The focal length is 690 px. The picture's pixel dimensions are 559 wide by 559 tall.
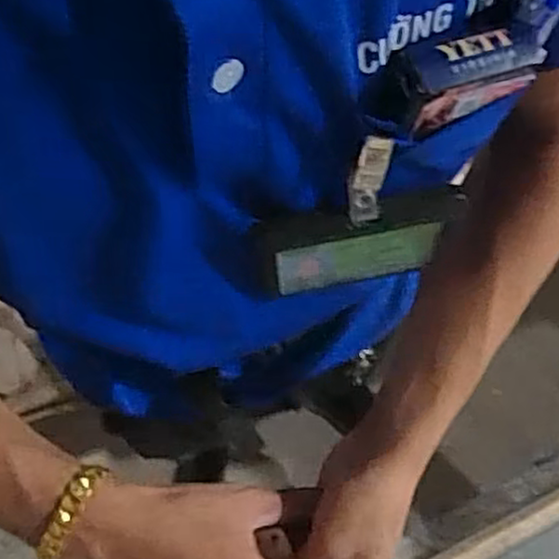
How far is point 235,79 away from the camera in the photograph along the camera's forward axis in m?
0.221

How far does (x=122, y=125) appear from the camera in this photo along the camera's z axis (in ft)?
0.770

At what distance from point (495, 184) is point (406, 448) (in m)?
0.161

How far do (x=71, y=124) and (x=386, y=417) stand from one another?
0.834 feet

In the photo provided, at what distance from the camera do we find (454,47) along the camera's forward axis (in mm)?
243

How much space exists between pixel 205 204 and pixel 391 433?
0.195m

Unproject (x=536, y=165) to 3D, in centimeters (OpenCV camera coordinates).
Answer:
(14.5, -6.5, 37.9)

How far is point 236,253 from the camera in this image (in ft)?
1.062

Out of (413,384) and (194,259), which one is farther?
(413,384)

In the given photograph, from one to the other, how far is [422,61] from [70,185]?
0.135m

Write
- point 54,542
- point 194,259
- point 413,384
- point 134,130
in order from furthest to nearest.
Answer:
point 413,384 > point 54,542 > point 194,259 > point 134,130

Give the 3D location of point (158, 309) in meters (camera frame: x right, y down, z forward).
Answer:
(-0.060, 0.015, 0.353)

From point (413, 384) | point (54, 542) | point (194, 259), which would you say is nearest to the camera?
point (194, 259)

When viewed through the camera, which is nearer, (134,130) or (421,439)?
(134,130)

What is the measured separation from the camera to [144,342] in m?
0.383

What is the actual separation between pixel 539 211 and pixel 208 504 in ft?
0.815

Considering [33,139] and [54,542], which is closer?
[33,139]

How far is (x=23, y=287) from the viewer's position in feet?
1.061

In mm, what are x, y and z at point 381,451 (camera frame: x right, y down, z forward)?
(60, 100, 397)

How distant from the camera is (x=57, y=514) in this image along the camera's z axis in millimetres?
367

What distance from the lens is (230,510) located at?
391mm

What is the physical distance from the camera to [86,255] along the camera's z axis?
303mm

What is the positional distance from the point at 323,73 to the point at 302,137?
0.102 ft
